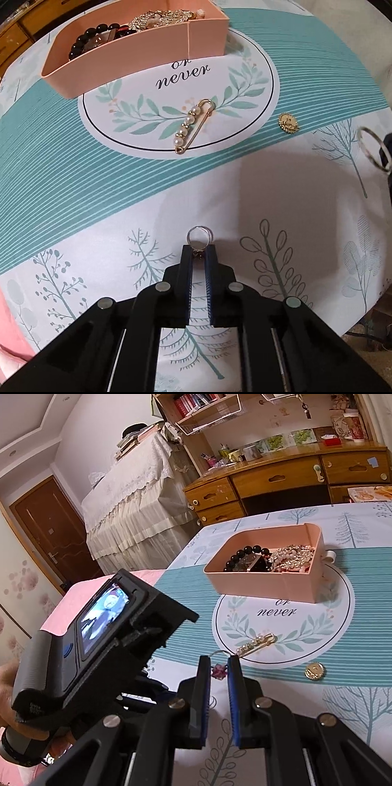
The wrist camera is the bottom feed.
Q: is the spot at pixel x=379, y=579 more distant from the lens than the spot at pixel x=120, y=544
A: No.
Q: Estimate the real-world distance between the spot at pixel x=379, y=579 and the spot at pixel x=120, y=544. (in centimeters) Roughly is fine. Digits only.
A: 192
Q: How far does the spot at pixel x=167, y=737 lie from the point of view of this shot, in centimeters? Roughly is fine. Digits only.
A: 6
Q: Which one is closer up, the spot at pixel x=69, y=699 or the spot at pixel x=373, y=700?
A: spot at pixel x=69, y=699
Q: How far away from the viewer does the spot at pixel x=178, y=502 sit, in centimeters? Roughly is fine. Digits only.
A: 137
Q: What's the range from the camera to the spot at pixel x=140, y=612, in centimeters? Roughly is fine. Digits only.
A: 10
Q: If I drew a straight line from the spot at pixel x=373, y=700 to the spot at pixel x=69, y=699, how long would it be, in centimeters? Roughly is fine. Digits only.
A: 23
